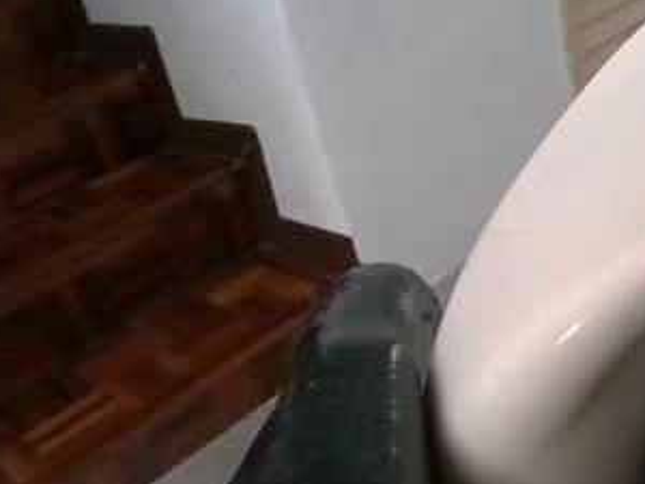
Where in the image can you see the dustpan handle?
[605, 306]

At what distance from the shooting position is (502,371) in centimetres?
6.1

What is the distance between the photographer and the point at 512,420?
62 millimetres

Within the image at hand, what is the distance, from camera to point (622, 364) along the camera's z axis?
0.059 meters

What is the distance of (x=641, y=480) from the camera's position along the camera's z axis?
0.210 ft
